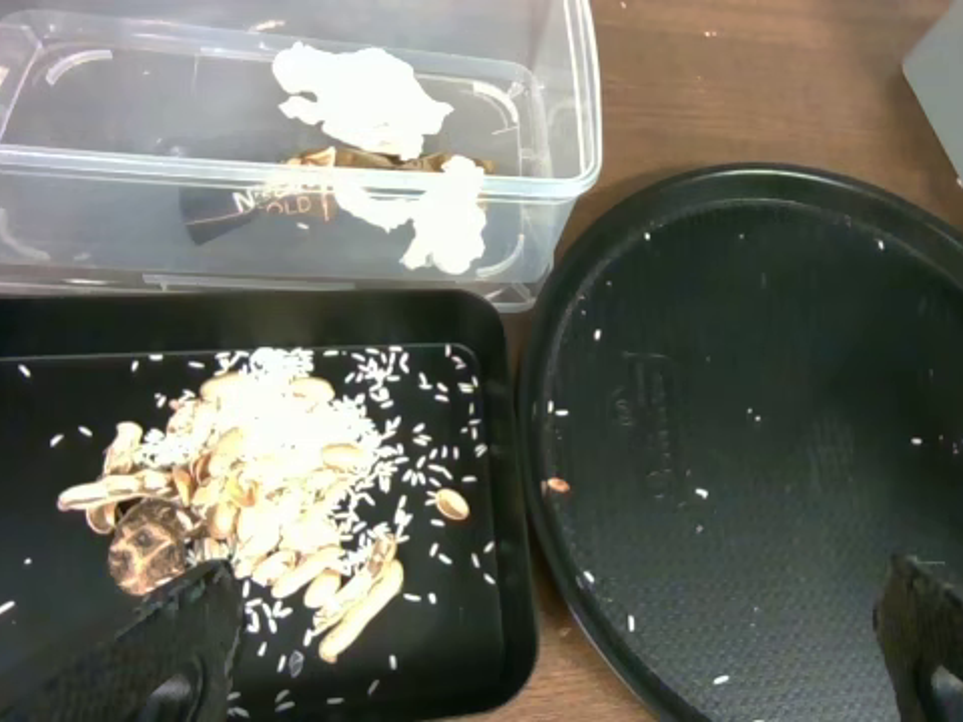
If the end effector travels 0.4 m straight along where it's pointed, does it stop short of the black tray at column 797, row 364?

Nope.

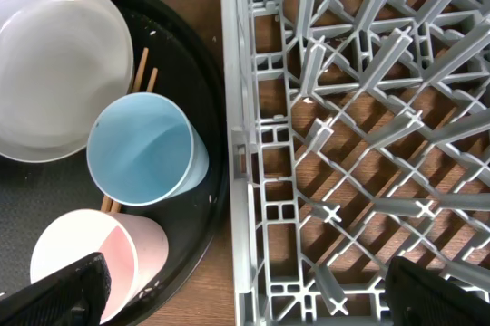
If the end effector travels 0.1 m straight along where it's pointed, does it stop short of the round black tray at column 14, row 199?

Yep.

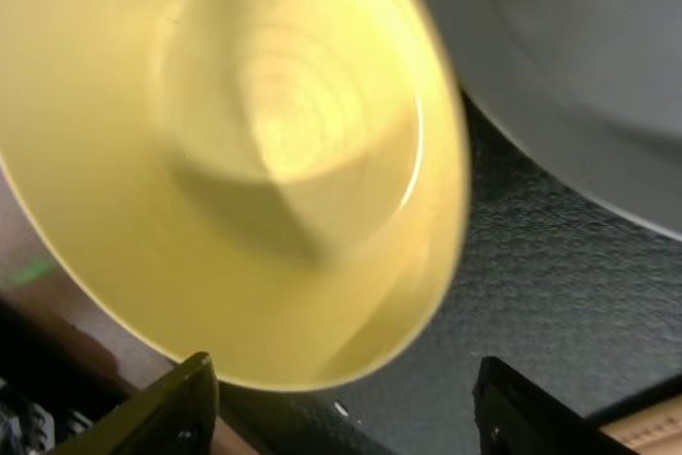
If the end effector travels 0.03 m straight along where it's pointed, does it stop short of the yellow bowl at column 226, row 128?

Yep.

